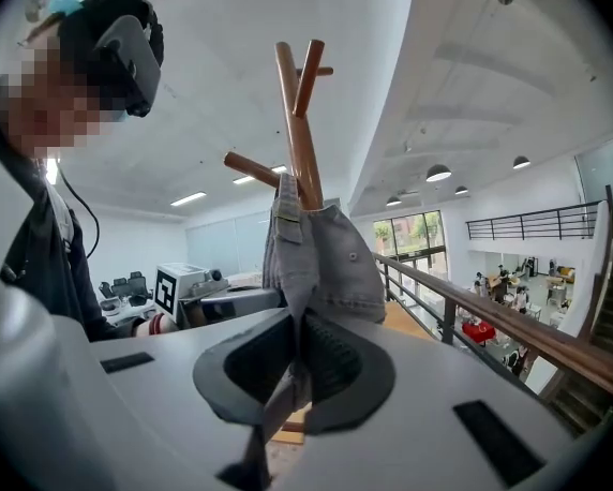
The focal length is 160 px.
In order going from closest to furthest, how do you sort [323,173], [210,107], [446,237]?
[210,107], [323,173], [446,237]

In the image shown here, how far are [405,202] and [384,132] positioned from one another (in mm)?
4882

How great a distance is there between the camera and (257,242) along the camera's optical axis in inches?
164.42

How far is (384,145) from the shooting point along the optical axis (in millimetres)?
1304

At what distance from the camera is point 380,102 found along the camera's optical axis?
81.8 centimetres

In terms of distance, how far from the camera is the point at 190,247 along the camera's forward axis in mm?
4599

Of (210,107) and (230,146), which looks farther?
(230,146)

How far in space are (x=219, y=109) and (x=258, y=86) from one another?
2.590 feet

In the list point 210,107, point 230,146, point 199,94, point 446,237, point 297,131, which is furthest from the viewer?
point 446,237

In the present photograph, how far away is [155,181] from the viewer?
10.809 ft

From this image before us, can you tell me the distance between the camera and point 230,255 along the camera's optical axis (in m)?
4.313

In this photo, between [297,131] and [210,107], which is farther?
[210,107]

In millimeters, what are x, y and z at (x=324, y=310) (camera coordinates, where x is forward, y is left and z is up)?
(125, -14, -51)

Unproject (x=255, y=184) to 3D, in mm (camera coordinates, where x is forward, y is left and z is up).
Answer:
(4218, 1419, 1684)

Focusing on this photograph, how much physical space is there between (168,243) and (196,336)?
19.446 feet

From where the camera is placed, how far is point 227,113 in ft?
6.816

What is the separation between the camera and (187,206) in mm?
4502

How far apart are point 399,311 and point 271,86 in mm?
3153

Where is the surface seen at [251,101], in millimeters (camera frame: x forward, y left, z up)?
(1959, 872, 2300)

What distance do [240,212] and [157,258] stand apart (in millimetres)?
2944

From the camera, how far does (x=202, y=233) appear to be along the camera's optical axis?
451.2 centimetres

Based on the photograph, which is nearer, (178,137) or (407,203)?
(178,137)

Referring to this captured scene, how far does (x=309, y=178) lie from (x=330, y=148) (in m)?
4.136
